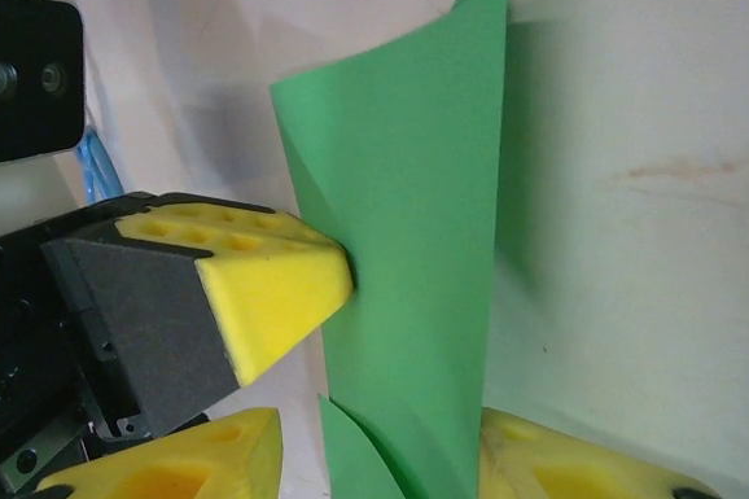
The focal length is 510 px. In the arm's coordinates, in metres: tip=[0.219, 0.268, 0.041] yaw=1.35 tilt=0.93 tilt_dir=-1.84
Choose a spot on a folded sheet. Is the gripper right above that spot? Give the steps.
Folded sheet: at (406, 263)
Going straight down, the gripper lands at: (470, 378)
Gap right in the picture ~ -0.023 m
Gap up in the picture ~ 0.017 m
Picture right, in the arm's axes = (cos(yaw), sin(yaw)) = (cos(1.35), sin(1.35)) = (0.219, 0.976)
Picture up, in the arm's axes = (-sin(yaw), cos(yaw)) = (-0.976, 0.219)
Move = gap right * picture right + gap up * picture up = -0.023 * (0.219, 0.976) + 0.017 * (-0.976, 0.219) = (-0.022, -0.019) m
Target = tip + move = (0.219, 0.268) + (-0.022, -0.019) = (0.197, 0.249) m
Length of the move = sqrt((-0.022)**2 + (-0.019)**2) = 0.029 m
Lined up (within 0.02 m)? 0.029 >= 0.02, so no
